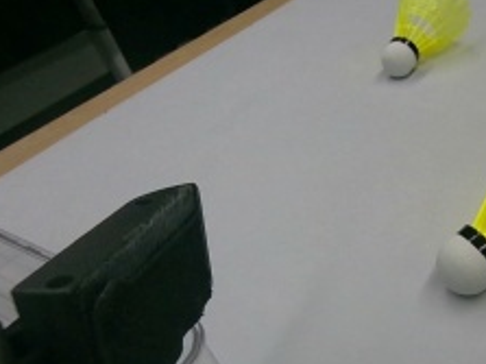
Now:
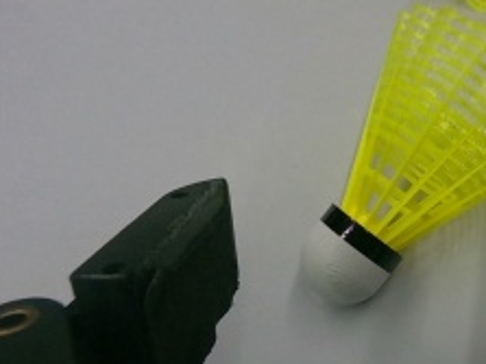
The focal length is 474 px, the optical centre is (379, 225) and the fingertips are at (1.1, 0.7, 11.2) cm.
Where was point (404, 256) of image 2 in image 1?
out of view
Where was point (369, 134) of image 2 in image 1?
out of view
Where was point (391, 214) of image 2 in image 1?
out of view
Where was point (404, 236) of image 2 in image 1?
out of view
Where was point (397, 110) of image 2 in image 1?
out of view
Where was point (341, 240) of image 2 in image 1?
[469, 243]
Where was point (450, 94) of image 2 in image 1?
out of view
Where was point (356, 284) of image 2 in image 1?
[474, 275]
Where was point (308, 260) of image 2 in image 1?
[443, 256]
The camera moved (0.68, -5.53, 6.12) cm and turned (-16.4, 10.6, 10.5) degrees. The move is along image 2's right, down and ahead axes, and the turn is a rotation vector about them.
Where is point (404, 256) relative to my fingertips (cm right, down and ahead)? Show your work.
Same point in image 1: out of view, so can't triangulate
Depth by eye ≈ 15.2 cm
Right of the camera = (x - centre x) × depth / focal length = (404 - 379) × 15.2 / 474 = 0.8 cm
Down from the camera = (y - centre y) × depth / focal length = (256 - 225) × 15.2 / 474 = 1.0 cm
From the fingertips = (right, down, depth) - fingertips = (0.8, 1.0, 15.2) - (1.1, 0.7, 11.2) = (-0.3, 0.3, 4.0) cm
Would the fingertips close on that exact spot? no
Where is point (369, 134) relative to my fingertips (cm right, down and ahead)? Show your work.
Same point in image 1: out of view, so can't triangulate
Depth by eye ≈ 13.4 cm
Right of the camera = (x - centre x) × depth / focal length = (369 - 379) × 13.4 / 474 = -0.3 cm
Down from the camera = (y - centre y) × depth / focal length = (134 - 225) × 13.4 / 474 = -2.6 cm
From the fingertips = (right, down, depth) - fingertips = (-0.3, -2.6, 13.4) - (1.1, 0.7, 11.2) = (-1.4, -3.3, 2.2) cm
Would the fingertips close on that exact spot? no
